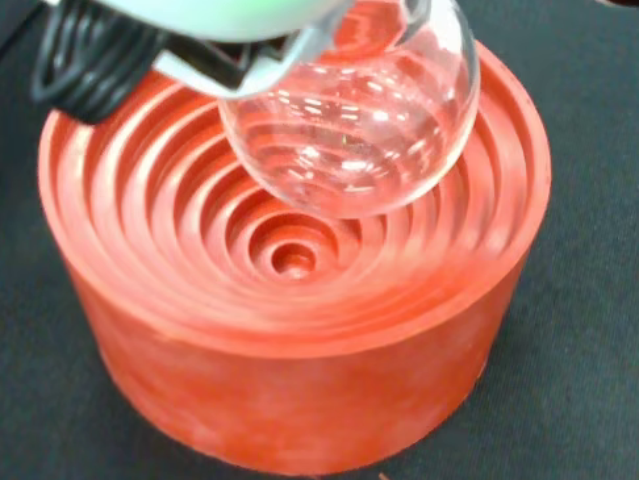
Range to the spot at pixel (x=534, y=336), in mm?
About 183 mm.
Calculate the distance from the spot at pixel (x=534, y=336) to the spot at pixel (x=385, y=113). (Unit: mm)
About 77 mm.
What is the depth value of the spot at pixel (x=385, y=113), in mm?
About 131 mm.
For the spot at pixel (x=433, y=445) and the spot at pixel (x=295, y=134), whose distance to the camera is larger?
The spot at pixel (x=433, y=445).
